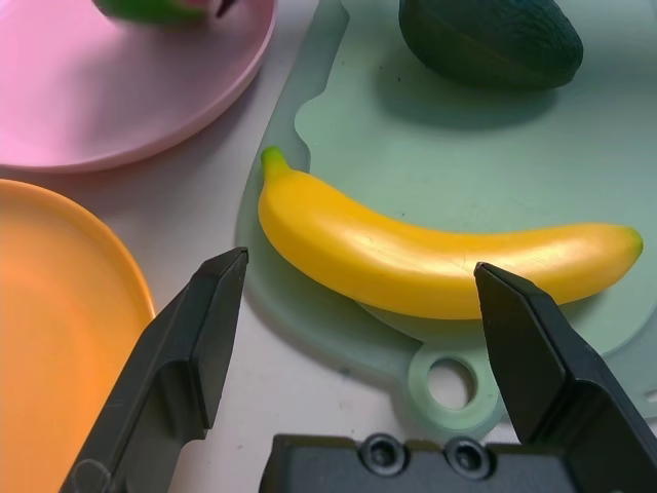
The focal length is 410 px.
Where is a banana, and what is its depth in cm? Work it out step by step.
Position in the image: (431, 256)
Opposite edges: (258, 213), (603, 290)
Apparent size = √((603 - 258)² + (290 - 213)²) = 353 px
Physical size ≈ 13.4 cm
Depth = focal length × physical size / apparent size = 410 × 13.4 / 353 = 15.6 cm
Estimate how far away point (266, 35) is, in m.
0.202
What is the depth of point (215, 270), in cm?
10.5
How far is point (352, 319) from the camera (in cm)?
17.0
